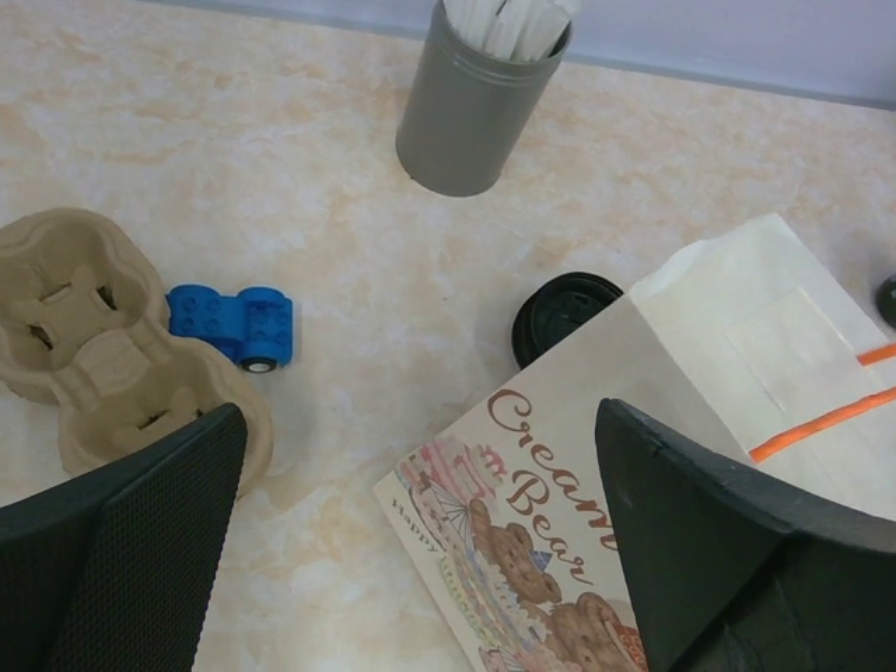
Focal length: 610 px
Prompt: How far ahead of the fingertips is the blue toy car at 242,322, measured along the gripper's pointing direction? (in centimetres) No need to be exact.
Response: That'd be 21 cm.

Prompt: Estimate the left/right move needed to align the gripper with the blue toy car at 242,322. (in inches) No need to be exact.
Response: About 5 in to the left, I think.

